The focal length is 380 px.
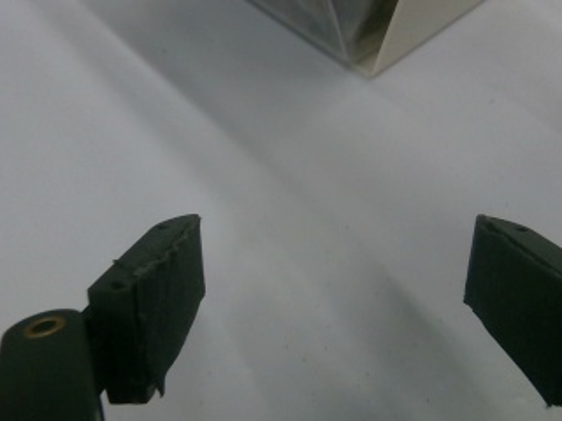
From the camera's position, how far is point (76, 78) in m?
0.17

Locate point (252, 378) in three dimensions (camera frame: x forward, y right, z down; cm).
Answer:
(11.4, -0.8, 5.0)

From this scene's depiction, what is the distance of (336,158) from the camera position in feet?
0.51

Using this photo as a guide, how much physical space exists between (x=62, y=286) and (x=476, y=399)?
0.442ft

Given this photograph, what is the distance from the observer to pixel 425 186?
150mm

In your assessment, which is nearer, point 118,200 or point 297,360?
point 297,360

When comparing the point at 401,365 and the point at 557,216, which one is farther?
the point at 557,216

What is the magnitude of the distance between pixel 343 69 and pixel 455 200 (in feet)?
0.28

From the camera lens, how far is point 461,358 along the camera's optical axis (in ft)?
0.38

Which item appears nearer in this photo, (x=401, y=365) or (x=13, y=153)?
(x=401, y=365)

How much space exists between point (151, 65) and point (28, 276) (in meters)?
0.11

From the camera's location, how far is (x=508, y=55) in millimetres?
195

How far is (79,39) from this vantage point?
0.617ft

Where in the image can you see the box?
[367, 34]

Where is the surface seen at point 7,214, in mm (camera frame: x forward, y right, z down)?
(139, -97, 2)

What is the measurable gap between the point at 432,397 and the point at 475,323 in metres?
0.03

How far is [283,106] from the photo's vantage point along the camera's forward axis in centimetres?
17.0

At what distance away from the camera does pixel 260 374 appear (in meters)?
0.11
